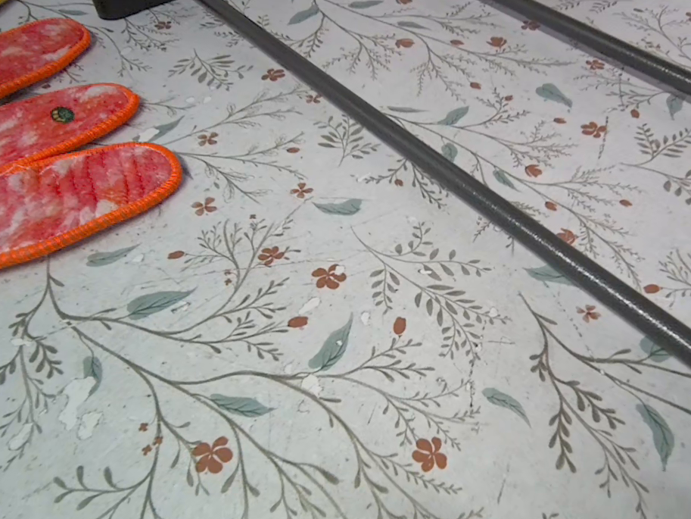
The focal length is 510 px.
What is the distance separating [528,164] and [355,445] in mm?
197

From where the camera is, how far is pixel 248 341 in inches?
9.94

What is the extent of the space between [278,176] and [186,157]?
64 mm

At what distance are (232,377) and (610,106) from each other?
0.30 metres

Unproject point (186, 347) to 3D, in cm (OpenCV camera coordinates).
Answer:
(-7.0, 3.9, 25.6)

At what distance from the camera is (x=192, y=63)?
0.44 m

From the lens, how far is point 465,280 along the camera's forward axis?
25.7 cm

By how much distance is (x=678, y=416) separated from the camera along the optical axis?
18.9 centimetres

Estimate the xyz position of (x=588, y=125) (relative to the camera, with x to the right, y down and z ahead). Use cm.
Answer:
(16.6, -8.6, 32.8)

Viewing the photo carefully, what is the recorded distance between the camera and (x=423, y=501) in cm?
18.9

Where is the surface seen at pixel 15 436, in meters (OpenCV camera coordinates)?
(-0.132, 0.070, 0.240)

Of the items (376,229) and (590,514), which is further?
(376,229)

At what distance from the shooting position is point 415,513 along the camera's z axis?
0.19 meters

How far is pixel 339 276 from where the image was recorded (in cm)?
27.1

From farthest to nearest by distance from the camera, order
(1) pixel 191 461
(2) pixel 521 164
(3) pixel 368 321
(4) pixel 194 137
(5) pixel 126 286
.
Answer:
(4) pixel 194 137 > (2) pixel 521 164 > (5) pixel 126 286 > (3) pixel 368 321 > (1) pixel 191 461

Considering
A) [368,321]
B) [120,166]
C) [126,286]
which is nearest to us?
[368,321]

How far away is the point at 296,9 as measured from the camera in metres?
0.48

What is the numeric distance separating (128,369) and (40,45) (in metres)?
0.31

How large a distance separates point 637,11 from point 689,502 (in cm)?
40.8

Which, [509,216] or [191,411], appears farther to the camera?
[509,216]

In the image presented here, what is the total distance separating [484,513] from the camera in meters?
0.18

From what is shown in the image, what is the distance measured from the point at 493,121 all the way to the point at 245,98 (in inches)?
7.00

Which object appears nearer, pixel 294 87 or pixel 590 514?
pixel 590 514
